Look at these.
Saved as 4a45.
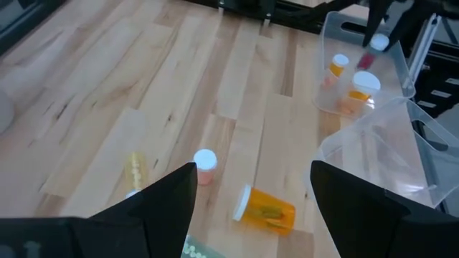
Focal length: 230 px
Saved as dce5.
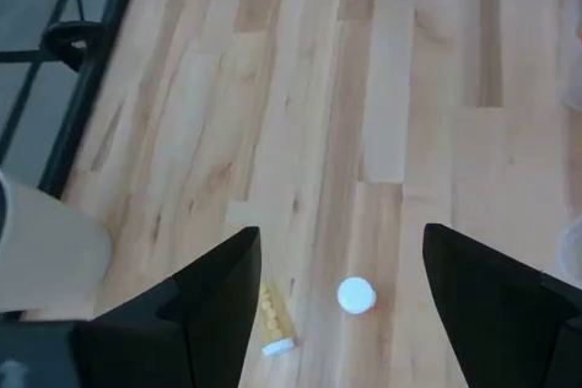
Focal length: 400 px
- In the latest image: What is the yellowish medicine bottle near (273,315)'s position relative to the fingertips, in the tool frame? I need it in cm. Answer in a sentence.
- Move 3.9 centimetres to the left, 19.2 centimetres down and 20.3 centimetres forward.
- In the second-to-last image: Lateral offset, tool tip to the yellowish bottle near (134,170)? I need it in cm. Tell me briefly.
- Something like 13.9 centimetres to the left.
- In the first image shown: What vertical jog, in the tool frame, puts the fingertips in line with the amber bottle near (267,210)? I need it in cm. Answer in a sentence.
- I'd say 12.6 centimetres down.
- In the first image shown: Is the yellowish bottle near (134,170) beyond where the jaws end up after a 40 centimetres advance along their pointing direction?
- No.
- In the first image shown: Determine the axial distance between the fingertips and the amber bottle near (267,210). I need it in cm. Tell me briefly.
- 13.0 centimetres ahead.
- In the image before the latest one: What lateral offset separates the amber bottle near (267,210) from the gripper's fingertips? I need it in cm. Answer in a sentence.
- That's 3.1 centimetres to the right.
